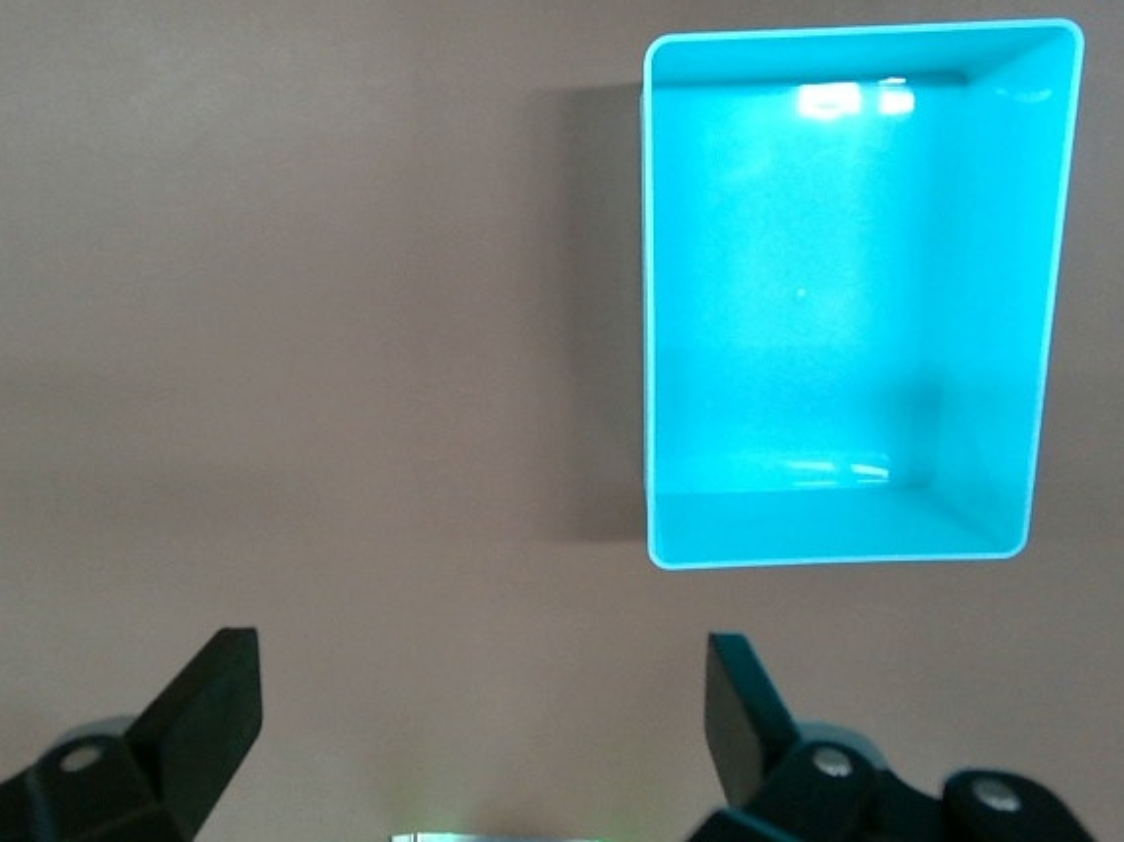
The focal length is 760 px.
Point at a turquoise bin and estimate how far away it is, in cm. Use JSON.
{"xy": [857, 183], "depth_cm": 52.9}
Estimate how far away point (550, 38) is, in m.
0.51
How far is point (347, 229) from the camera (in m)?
0.54
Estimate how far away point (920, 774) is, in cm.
62.8
